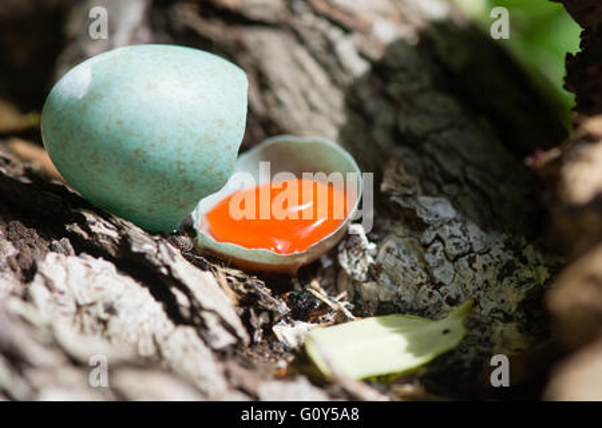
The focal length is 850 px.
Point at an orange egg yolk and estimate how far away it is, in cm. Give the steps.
Pixel: (278, 216)
Edge pixels: (206, 225), (347, 207)
Span in pixels = sqrt((347 - 206)^2 + (225 - 207)^2) = 142 px
True span: about 1.6 cm
Depth = focal length * true span / span in pixels = 850 * 1.6 / 142 = 9.6 cm
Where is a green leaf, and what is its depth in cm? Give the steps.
Pixel: (385, 343)
Edge pixels: (309, 356), (466, 329)
Span in pixels = sqrt((466 - 309)^2 + (356 - 329)^2) = 159 px
True span: about 1.6 cm
Depth = focal length * true span / span in pixels = 850 * 1.6 / 159 = 8.6 cm
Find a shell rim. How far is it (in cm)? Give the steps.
Pixel: (312, 246)
Edge pixels: (221, 254), (351, 155)
Span in pixels = sqrt((351 - 221)^2 + (254 - 155)^2) = 163 px
True span: about 1.8 cm
Depth = focal length * true span / span in pixels = 850 * 1.8 / 163 = 9.4 cm
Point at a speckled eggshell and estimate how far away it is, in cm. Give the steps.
Pixel: (146, 130)
Edge pixels: (47, 146), (245, 111)
Span in pixels = sqrt((245 - 47)^2 + (146 - 111)^2) = 201 px
True span: about 2.1 cm
Depth = focal length * true span / span in pixels = 850 * 2.1 / 201 = 8.9 cm
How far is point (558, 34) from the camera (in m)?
0.117
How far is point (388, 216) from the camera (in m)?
0.101
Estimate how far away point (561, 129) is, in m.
0.113
